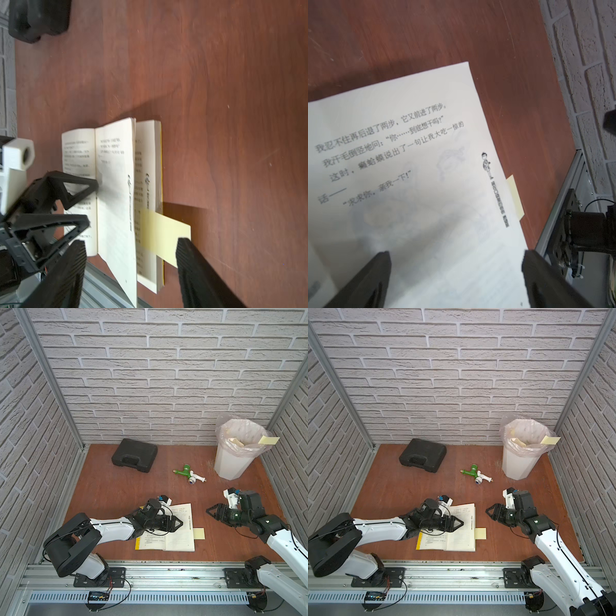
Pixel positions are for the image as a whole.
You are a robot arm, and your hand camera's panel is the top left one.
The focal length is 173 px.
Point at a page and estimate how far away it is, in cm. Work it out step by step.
Location: (115, 208)
Endpoints: (115, 122), (116, 279)
Span in pixels = √((116 − 115)² + (279 − 122)²) = 157 px
Real span ≈ 22.7 cm
Distance = focal length × real span / span in pixels = 173 × 22.7 / 157 = 25.0 cm
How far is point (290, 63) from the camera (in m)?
0.14
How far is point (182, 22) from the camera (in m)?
0.21
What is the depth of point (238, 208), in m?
0.17
